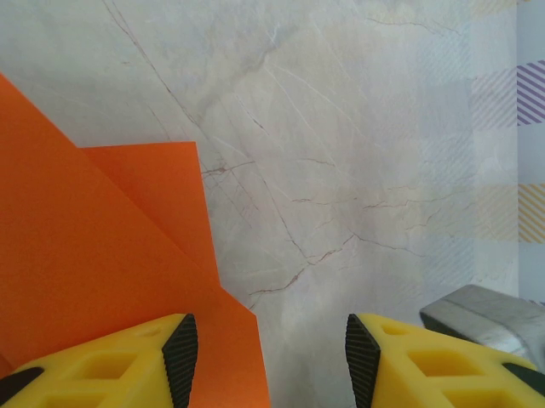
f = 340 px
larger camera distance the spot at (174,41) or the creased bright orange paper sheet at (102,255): the spot at (174,41)
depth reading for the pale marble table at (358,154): 16.5 cm
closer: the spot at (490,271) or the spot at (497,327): the spot at (497,327)
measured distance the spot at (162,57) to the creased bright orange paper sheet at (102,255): 5.7 cm
